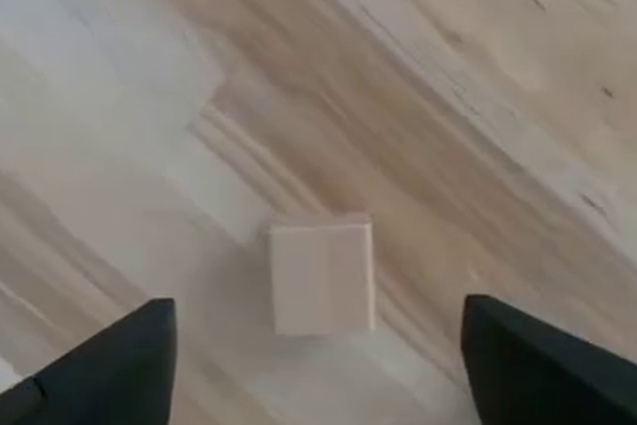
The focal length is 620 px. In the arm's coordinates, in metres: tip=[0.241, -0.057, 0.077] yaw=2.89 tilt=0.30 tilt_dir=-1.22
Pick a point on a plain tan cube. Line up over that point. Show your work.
Plain tan cube: pixel (321, 245)
Going straight down, the gripper lands at: (344, 258)
Offset right in the image ≈ -0.007 m
Offset up in the image ≈ 0.003 m
Image right, in the arm's axes = (cos(yaw), sin(yaw)) = (cos(2.89), sin(2.89)) = (-0.969, 0.249)
Image up, in the arm's axes = (-sin(yaw), cos(yaw)) = (-0.249, -0.969)
Move = offset right × image right + offset up × image up = -0.007 × (-0.969, 0.249) + 0.003 × (-0.249, -0.969) = (0.006, -0.005) m
Goal = tip + move = (0.241, -0.057) + (0.006, -0.005) = (0.247, -0.062) m
Length of the move = √(0.006² + (-0.005)²) = 0.008 m
Lined up already (within 0.02 m)? 0.008 < 0.02, so yes
